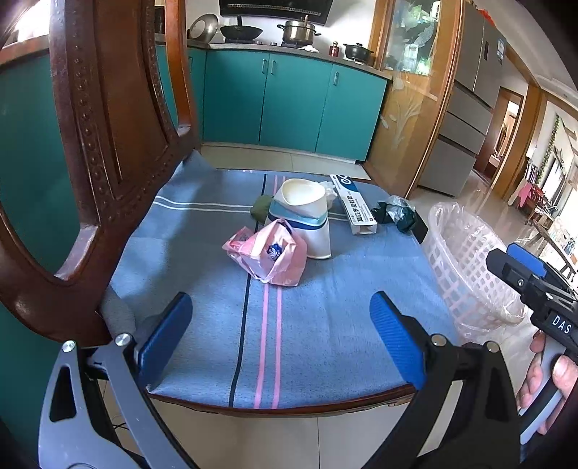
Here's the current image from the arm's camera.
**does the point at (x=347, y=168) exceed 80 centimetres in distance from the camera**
Yes

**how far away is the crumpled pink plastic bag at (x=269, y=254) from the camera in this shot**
Roughly 21.7 centimetres.

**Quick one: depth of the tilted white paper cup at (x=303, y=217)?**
It's 23.4 centimetres away.

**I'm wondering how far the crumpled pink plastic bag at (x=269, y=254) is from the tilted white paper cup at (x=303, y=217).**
I'd say 5.5 centimetres.

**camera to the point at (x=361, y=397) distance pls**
Roughly 15.3 centimetres from the viewpoint.

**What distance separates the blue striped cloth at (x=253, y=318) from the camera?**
It's roughly 20.9 centimetres from the lens.

